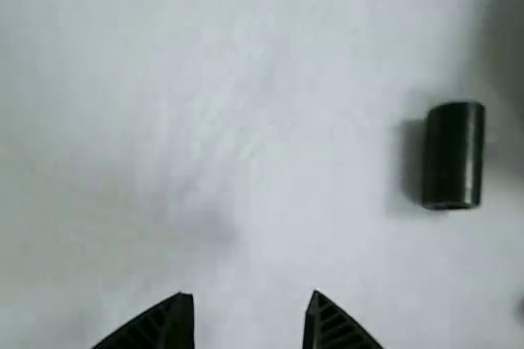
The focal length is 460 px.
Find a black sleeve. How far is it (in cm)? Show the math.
Location: (454, 153)
Endpoints: (449, 209), (455, 101)
Size in the image = sqrt((455 - 449)^2 + (209 - 101)^2) = 108 px
True size ≈ 3.7 cm
Depth = focal length * true size / size in the image = 460 * 3.7 / 108 = 15.8 cm
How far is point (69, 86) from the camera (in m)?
0.171
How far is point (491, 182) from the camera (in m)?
0.179
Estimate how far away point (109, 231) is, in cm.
16.6
